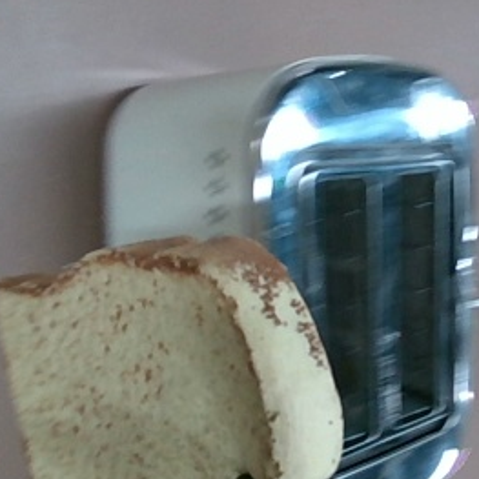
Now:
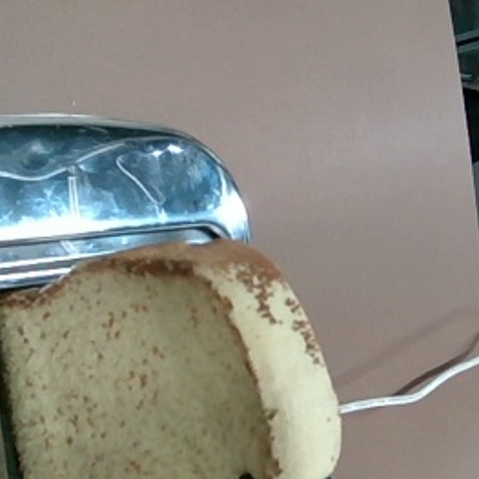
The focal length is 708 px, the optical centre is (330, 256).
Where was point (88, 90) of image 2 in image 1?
[320, 16]
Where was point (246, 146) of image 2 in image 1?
[433, 69]
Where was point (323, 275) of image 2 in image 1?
out of view
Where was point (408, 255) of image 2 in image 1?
out of view
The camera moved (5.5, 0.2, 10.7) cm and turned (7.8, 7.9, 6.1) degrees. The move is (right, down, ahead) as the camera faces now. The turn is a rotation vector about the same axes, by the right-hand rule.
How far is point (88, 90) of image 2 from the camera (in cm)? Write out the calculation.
Same point in image 1: (320, 16)
Lens distortion: small
With the camera's turn undone = (320, 16) rotated by (-7.8, -7.9, -6.1) degrees = (204, 124)
Disparity in x = 204 - 88 = 116 px
Pixels from centre = 204 - 330 = -126 px
Depth = (focal length × move right - pixels from centre × move ahead) / disparity = (708 × 5.5 - (-126) × 10.7) / 116 = (3894 - (-1348.2)) / 116 = 5242.2 / 116 = 45.2 cm
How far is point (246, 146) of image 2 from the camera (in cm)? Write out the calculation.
Same point in image 1: (433, 69)
Lens distortion: small
With the camera's turn undone = (433, 69) rotated by (-7.8, -7.9, -6.1) degrees = (319, 166)
Disparity in x = 319 - 246 = 73 px
Pixels from centre = 319 - 330 = -11 px
Depth = (focal length × move right - pixels from centre × move ahead) / disparity = (708 × 5.5 - (-11) × 10.7) / 73 = (3894 - (-117.7)) / 73 = 4011.7 / 73 = 55.0 cm
